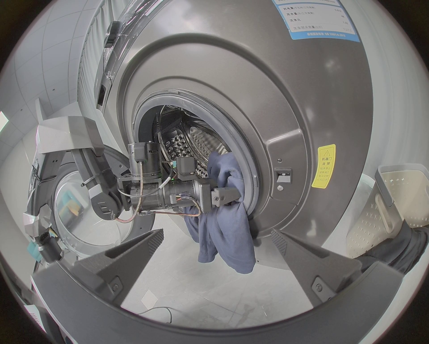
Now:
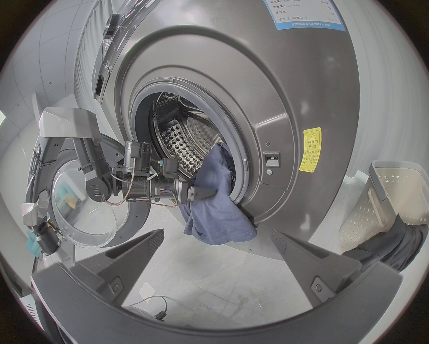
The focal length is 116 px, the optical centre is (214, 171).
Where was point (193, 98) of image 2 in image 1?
[200, 112]
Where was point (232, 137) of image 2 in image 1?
[242, 154]
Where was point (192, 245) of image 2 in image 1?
[196, 256]
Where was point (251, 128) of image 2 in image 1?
[262, 145]
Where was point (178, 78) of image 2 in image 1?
[183, 90]
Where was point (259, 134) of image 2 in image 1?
[271, 150]
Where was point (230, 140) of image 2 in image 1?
[240, 157]
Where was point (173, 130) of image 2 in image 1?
[177, 139]
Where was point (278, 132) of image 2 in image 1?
[291, 149]
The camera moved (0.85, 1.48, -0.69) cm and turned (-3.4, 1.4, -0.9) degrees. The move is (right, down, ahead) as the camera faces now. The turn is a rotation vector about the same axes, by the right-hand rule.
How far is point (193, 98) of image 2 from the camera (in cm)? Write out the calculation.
In image 1: (200, 112)
Lens distortion: too large to triangulate
Depth ≈ 13.6 cm
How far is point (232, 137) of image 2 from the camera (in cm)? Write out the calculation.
In image 1: (242, 154)
Lens distortion: small
Without the rotation = (242, 154) rotated by (3.4, -1.4, 0.9) degrees = (240, 147)
Disparity in y = 147 - 137 = 10 px
Pixels from centre = 147 - 171 = -24 px
Depth = (focal length * move down - pixels from centre * move ahead) / disparity = (116 * 1.48 - (-24) * (-0.69)) / 10 = (171.68 - 16.56) / 10 = 155.12 / 10 = 15.5 cm
